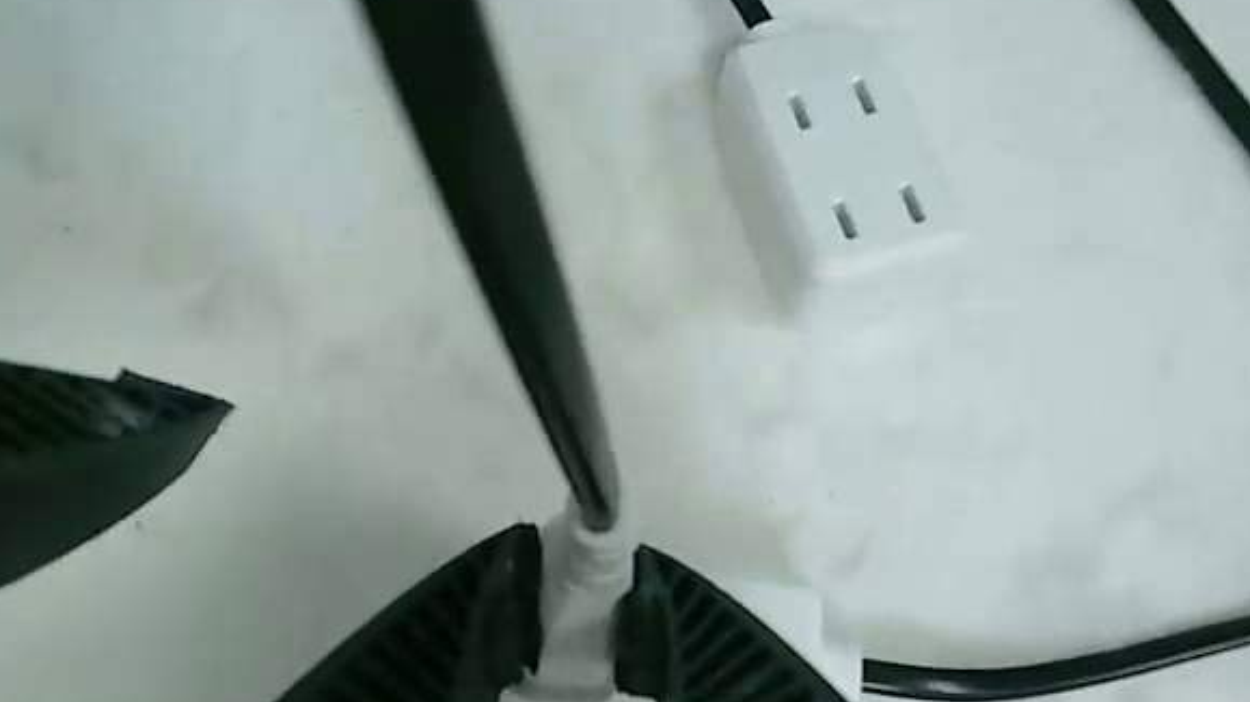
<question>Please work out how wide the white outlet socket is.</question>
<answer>34 millimetres</answer>
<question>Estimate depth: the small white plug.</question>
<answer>124 millimetres</answer>
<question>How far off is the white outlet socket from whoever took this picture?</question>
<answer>165 millimetres</answer>
